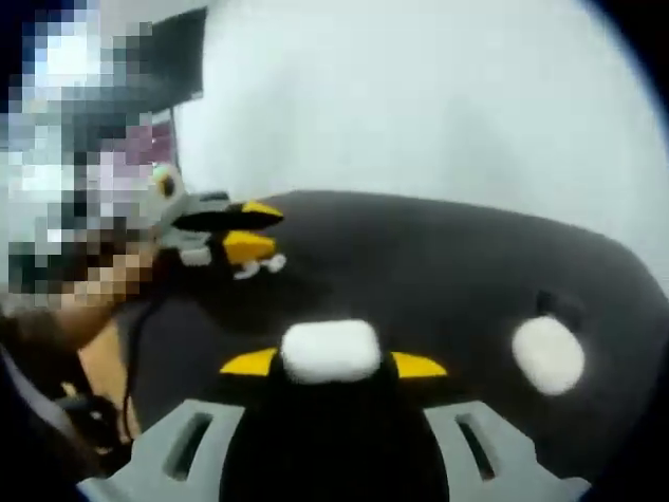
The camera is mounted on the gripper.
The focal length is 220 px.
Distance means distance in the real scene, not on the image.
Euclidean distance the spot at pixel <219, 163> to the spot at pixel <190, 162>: 25.1 in
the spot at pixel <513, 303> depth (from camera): 5.8 in
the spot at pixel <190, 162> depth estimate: 60.9 in
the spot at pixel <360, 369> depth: 4.1 in
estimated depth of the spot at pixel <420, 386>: 2.8 in
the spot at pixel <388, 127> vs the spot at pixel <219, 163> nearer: The spot at pixel <388, 127>
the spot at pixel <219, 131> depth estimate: 43.4 in
